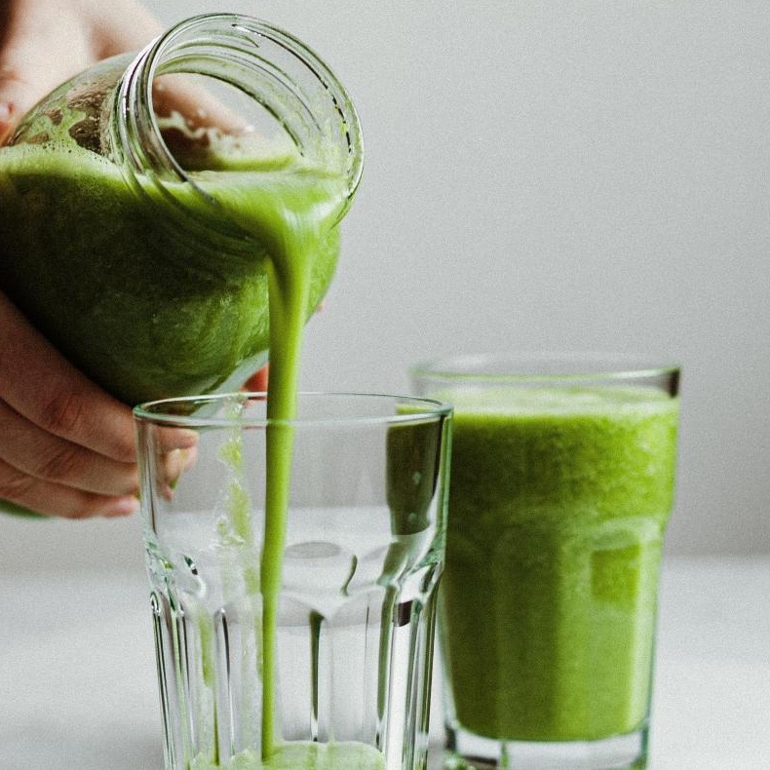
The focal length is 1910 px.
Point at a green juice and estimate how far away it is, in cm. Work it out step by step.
Position in the image: (554, 558)
Edges: (536, 738), (571, 390)
Apparent size = √((571 − 536)² + (738 − 390)²) = 350 px
Actual size ≈ 10.9 cm
Distance from the camera = focal length × actual size ÷ apparent size = 1910 × 10.9 ÷ 350 = 59.5 cm
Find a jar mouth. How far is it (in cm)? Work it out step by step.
Position in the image: (256, 78)
Edges: (126, 78), (355, 111)
Apparent size = √((355 − 126)² + (111 − 78)²) = 231 px
Actual size ≈ 6.9 cm
Distance from the camera = focal length × actual size ÷ apparent size = 1910 × 6.9 ÷ 231 = 57.1 cm
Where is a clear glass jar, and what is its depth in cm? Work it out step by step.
Position in the image: (161, 204)
Edges: (48, 336), (297, 42)
Apparent size = √((297 − 48)² + (336 − 42)²) = 385 px
Actual size ≈ 11.3 cm
Distance from the camera = focal length × actual size ÷ apparent size = 1910 × 11.3 ÷ 385 = 56.1 cm
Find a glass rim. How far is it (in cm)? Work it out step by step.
Position in the image: (298, 422)
Edges: (133, 412), (453, 407)
Apparent size = √((453 − 133)² + (412 − 407)²) = 320 px
Actual size ≈ 8.4 cm
Distance from the camera = focal length × actual size ÷ apparent size = 1910 × 8.4 ÷ 320 = 50.1 cm
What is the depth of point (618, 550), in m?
0.598
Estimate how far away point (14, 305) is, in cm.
57.8
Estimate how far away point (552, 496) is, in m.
0.584
